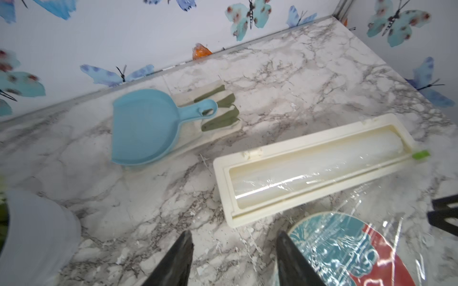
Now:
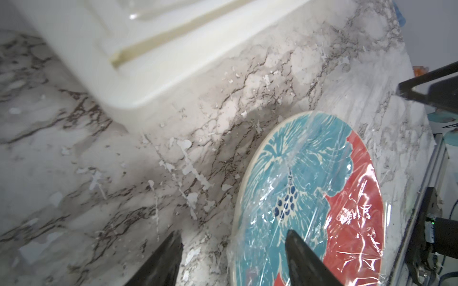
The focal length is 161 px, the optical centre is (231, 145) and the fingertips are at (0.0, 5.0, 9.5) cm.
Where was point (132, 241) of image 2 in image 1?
[229, 276]
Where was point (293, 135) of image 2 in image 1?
[310, 228]
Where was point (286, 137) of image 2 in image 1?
[305, 229]
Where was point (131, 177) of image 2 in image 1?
[229, 245]
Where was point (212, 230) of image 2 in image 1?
[265, 280]
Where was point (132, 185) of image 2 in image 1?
[229, 248]
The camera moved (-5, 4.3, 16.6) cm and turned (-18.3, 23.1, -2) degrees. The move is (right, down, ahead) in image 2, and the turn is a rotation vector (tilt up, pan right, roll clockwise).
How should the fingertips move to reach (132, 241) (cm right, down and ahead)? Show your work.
Match in image 1: (229, 276)
Lens distortion: small
Without the rotation = (229, 276) rotated by (18.3, -23.1, 2) degrees = (163, 212)
Shift in x = 163 - 132 = 31 px
Pixels from centre = 163 - 231 = -68 px
Depth = (focal length × move right - pixels from centre × move ahead) / shift = (161 × (-5) - (-68) × 16.6) / 31 = (-805 - (-1128.8)) / 31 = 323.8 / 31 = 10.4 cm
Right of the camera ≈ -6.4 cm
Down from the camera ≈ 5.8 cm
From the fingertips = (right, down, depth) - fingertips = (-6.4, 5.8, 10.4) - (0.0, 5.0, 9.5) = (-6.4, 0.8, 0.9) cm
Would closing now pinch that exact spot? no
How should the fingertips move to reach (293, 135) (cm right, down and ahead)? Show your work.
Match in image 1: (310, 228)
Lens distortion: small
Without the rotation = (310, 228) rotated by (18.3, -23.1, 2) degrees = (234, 167)
Shift in x = 234 - 293 = -59 px
Pixels from centre = 234 - 231 = 3 px
Depth = (focal length × move right - pixels from centre × move ahead) / shift = (161 × (-5) - 3 × 16.6) / (-59) = (-805 - 49.8) / (-59) = -854.8 / (-59) = 14.5 cm
Right of the camera = (x - centre x) × depth / focal length = (293 - 231) × 14.5 / 161 = 5.6 cm
Down from the camera = (y - centre y) × depth / focal length = (135 - 145) × 14.5 / 161 = -0.9 cm
From the fingertips = (right, down, depth) - fingertips = (5.6, -0.9, 14.5) - (0.0, 5.0, 9.5) = (5.6, -5.9, 5.0) cm
Would closing now pinch that exact spot? no
